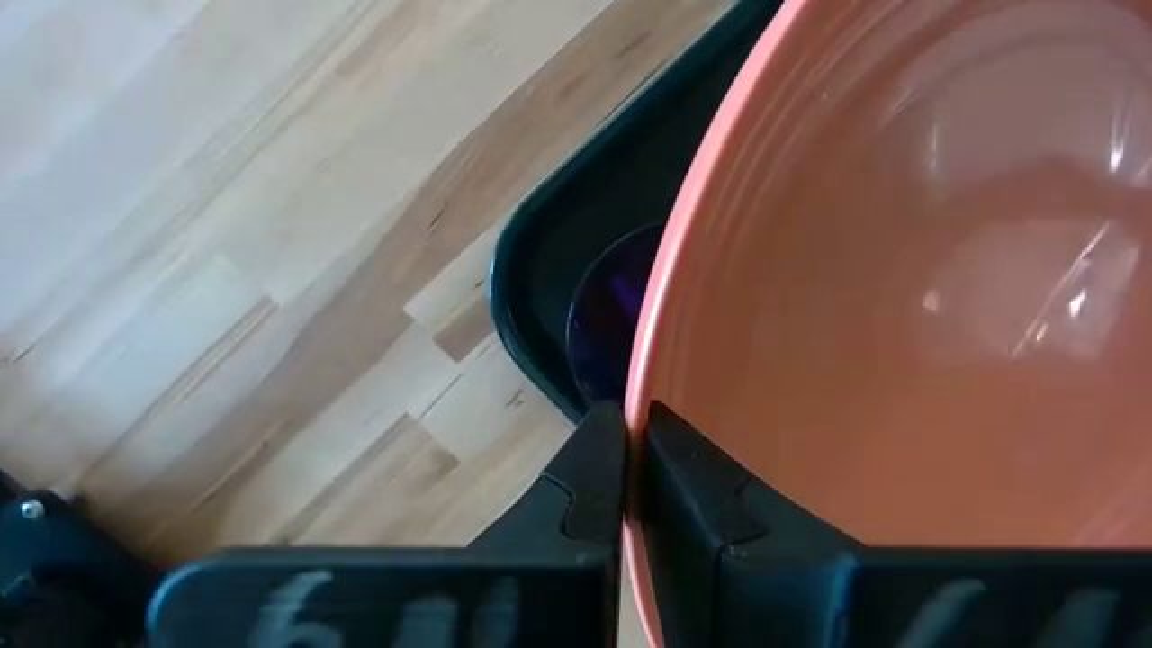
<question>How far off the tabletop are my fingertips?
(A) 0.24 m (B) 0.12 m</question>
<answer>(A) 0.24 m</answer>
